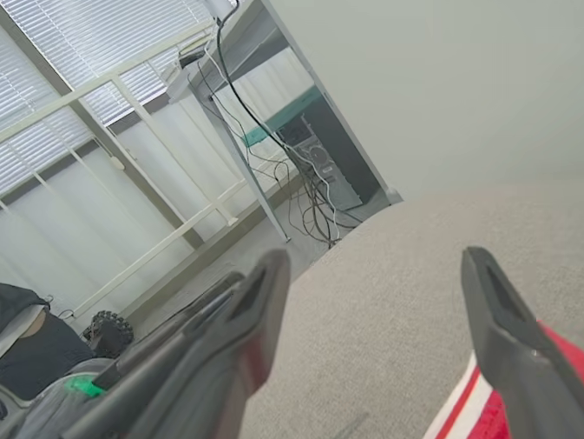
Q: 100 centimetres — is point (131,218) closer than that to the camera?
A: no
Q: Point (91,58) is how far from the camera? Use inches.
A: I'd estimate 92.0 inches.
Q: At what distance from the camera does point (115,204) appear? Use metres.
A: About 2.456 metres from the camera.
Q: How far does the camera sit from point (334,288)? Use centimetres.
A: Around 48.0 centimetres.
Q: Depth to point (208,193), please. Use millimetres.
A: Looks like 2577 millimetres.
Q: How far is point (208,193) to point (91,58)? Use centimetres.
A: Straight line: 87.2 centimetres.
